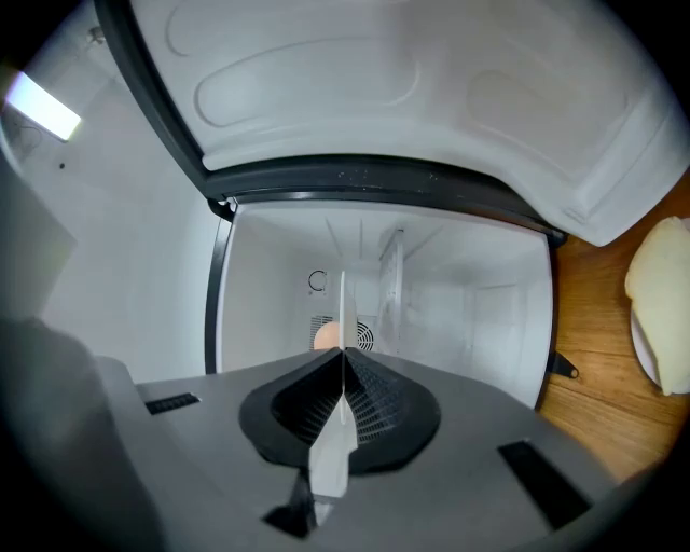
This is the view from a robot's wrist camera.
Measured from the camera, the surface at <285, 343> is 296 mm away.
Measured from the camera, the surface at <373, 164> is 96 mm away.
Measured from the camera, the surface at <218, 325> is 149 mm away.
